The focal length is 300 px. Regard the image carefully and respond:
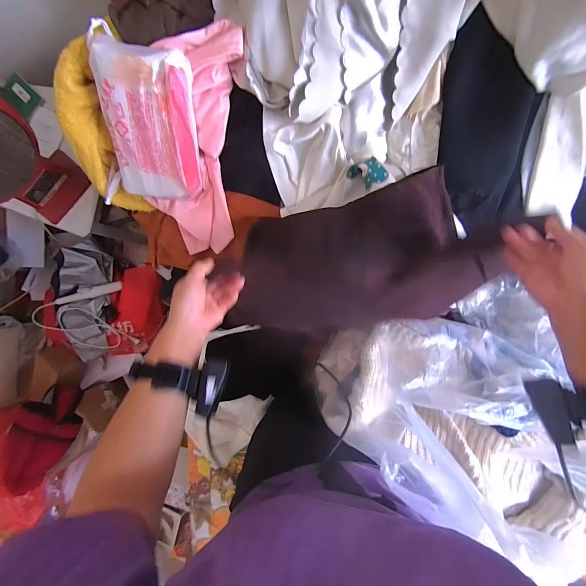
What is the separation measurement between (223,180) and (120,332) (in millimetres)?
865

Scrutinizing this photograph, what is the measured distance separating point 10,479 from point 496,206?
1.56m

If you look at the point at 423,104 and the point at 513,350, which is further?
the point at 513,350

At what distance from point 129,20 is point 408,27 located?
44.3cm

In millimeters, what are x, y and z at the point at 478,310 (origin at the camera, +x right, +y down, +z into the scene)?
(373, 35, 612)

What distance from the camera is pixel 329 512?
10.21 inches

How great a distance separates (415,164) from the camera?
55.3 cm

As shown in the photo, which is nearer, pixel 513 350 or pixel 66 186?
pixel 513 350

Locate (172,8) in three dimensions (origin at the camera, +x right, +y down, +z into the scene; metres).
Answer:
(-0.199, -0.471, 0.503)

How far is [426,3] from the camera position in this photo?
0.41 meters

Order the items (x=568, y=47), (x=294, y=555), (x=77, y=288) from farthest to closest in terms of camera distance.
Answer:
(x=77, y=288), (x=568, y=47), (x=294, y=555)

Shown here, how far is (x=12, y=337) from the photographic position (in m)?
1.21

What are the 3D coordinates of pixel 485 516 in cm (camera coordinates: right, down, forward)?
(20.3, 23.6, 32.1)

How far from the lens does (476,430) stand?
499 mm

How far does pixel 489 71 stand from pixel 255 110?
1.225ft

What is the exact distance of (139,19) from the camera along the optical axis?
0.50 meters

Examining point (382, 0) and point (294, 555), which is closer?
point (294, 555)

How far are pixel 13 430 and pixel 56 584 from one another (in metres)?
1.22

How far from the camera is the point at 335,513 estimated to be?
260mm

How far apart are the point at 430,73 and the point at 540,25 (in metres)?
0.13

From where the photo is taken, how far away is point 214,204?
61.0 centimetres

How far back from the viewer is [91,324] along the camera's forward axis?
1.13 m

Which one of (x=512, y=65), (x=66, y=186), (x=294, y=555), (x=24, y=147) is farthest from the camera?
(x=66, y=186)
